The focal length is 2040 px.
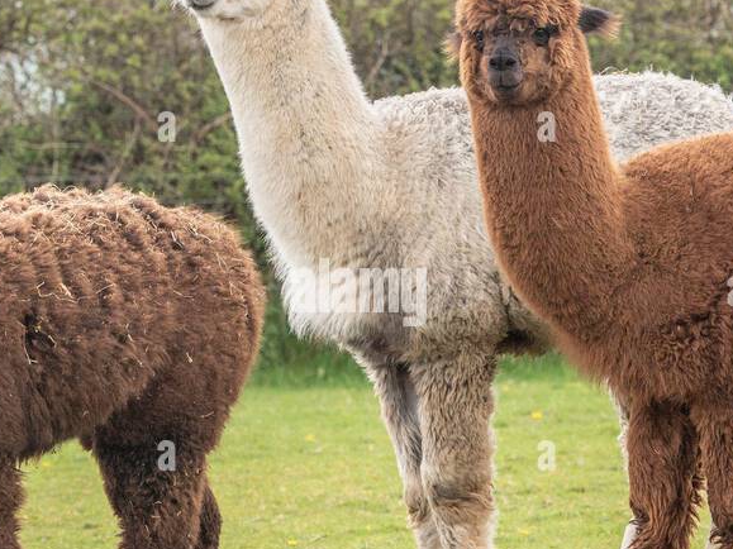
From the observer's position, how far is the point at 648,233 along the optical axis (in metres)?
7.17

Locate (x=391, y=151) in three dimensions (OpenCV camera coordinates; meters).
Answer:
(0.10, -0.50, 8.28)

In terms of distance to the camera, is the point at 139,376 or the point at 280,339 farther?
the point at 280,339

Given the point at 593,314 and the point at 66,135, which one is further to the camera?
the point at 66,135

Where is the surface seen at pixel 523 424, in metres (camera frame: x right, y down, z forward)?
(0.98, 0.94, 12.75)

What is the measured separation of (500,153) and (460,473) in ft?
4.88

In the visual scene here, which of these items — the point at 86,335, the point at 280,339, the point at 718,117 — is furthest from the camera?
the point at 280,339

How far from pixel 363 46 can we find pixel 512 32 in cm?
796

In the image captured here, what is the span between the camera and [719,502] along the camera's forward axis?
23.4 feet

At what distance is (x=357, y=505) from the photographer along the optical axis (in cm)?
1081

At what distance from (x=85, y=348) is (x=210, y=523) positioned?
98 cm

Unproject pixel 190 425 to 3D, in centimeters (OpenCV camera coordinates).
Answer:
(-63, 54, 728)

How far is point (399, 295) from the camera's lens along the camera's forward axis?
26.3 feet

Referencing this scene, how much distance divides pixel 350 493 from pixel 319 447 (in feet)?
4.25

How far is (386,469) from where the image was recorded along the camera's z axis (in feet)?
38.2

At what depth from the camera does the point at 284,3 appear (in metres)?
8.12

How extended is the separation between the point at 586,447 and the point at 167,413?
5301mm

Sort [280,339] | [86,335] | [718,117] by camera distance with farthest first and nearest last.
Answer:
[280,339] → [718,117] → [86,335]

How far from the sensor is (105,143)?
14.5 m

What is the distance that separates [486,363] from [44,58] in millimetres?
7384

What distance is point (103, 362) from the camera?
22.8 ft

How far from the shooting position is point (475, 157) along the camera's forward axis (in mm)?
7578
